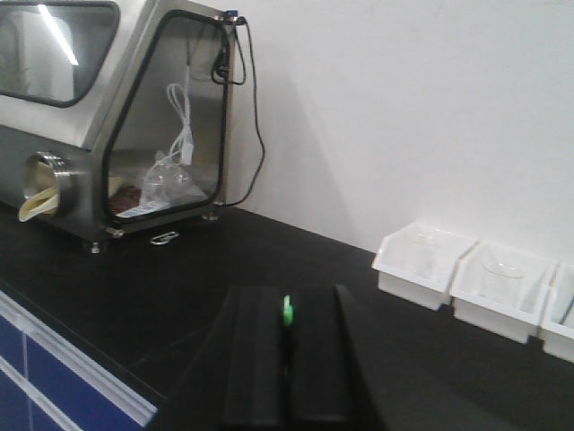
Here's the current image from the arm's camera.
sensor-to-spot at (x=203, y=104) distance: 1.175 metres.
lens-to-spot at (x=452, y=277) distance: 0.881 metres.
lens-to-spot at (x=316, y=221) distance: 1.287 metres.
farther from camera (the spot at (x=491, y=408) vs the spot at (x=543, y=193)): The spot at (x=543, y=193).
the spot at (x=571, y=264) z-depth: 0.937 metres.
